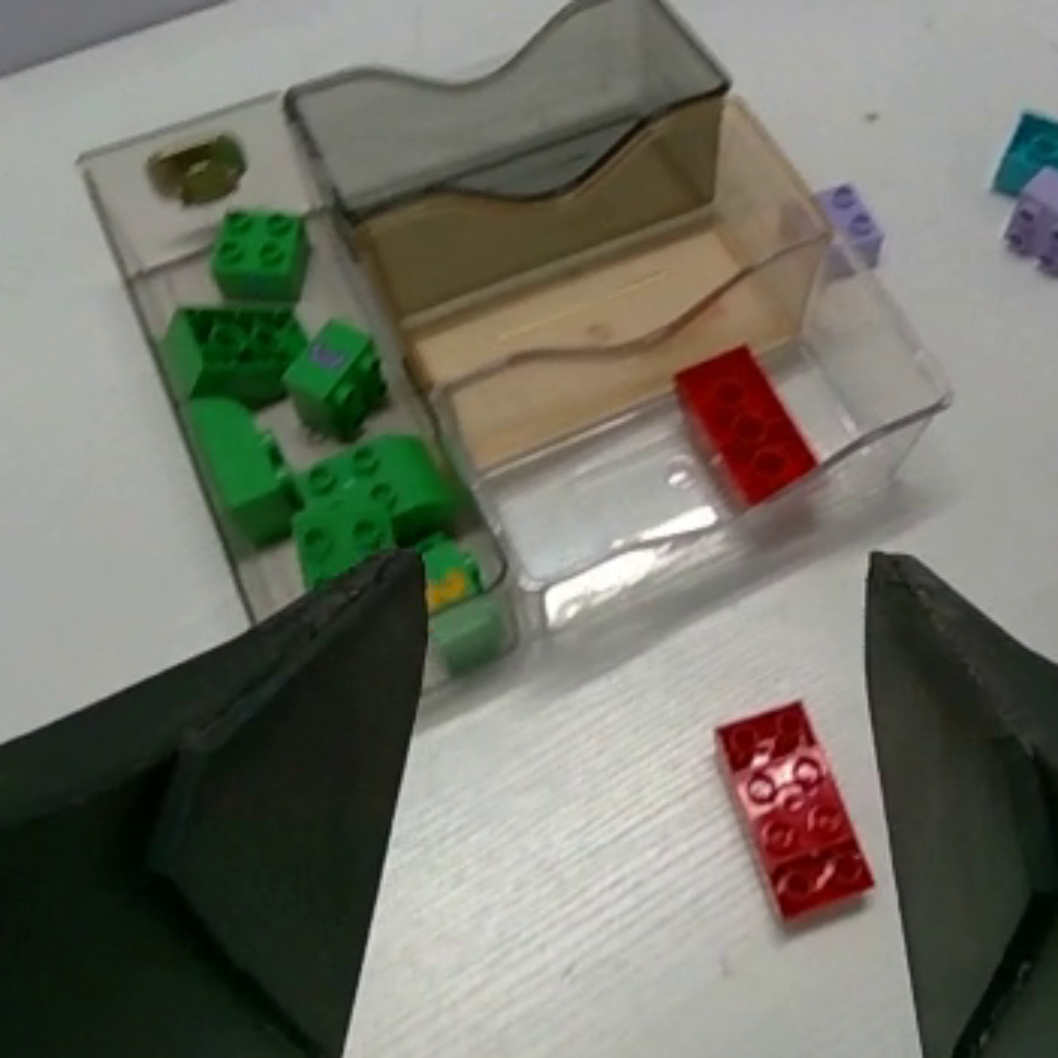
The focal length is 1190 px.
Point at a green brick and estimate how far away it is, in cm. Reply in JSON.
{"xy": [260, 254], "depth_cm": 47.0}
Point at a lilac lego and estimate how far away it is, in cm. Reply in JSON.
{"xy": [1050, 224], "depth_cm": 49.8}
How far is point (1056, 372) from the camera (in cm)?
48.8
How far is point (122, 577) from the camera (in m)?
0.42
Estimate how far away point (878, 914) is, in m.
0.38
